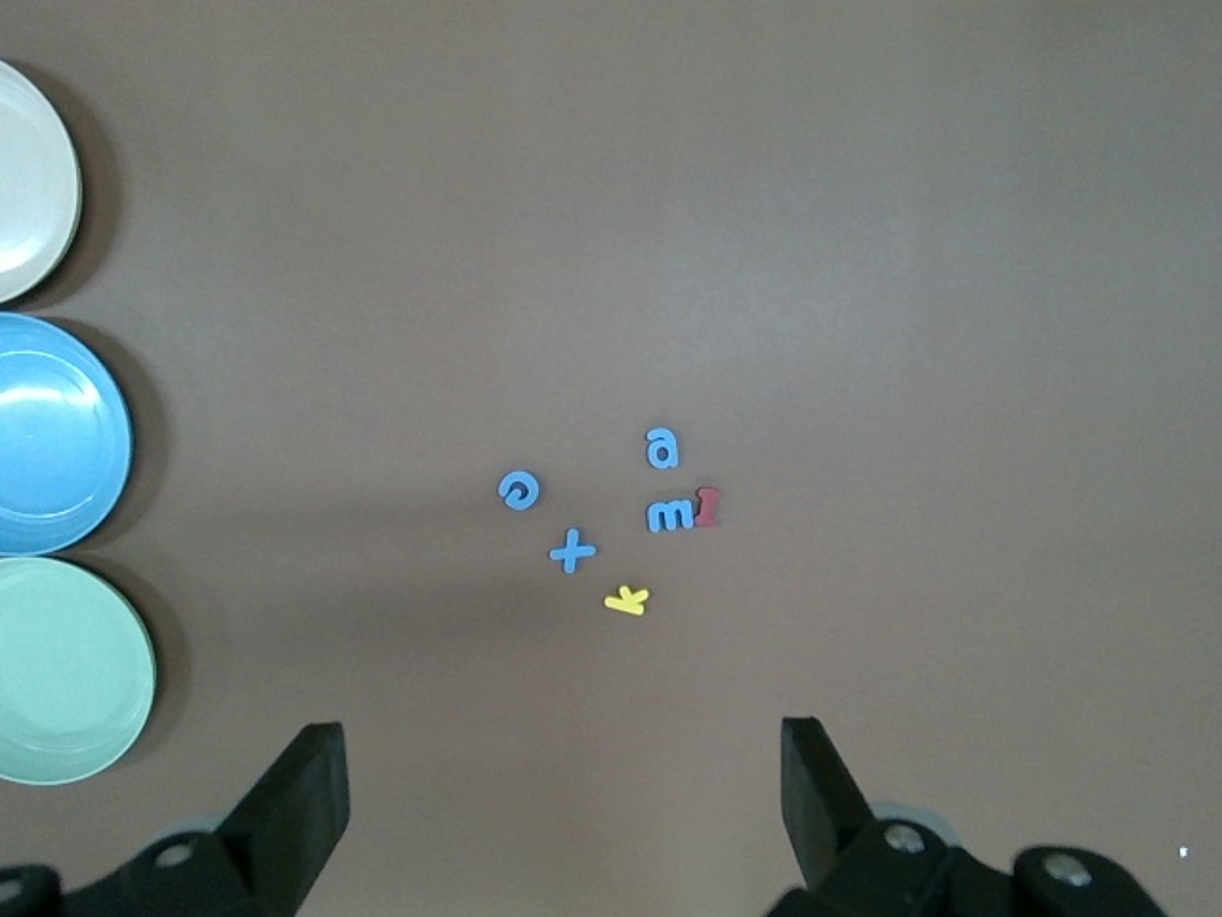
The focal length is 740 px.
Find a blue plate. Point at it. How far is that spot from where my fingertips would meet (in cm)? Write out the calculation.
Where the fingertips would meet: at (566, 730), depth ≈ 16.4 cm
Blue plate: at (65, 428), depth ≈ 60.4 cm
Ahead = object depth − fingertip depth = 60.4 − 16.4 = 44.0 cm
Right of the fingertips ≈ -44.3 cm
Down from the fingertips ≈ -8.7 cm
Distance = √(ahead² + right² + down²) = √(44.0² + (-44.3)² + (-8.7)²) = 63.0 cm
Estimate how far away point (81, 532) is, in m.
0.598
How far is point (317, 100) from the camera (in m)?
0.583
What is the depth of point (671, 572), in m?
0.616
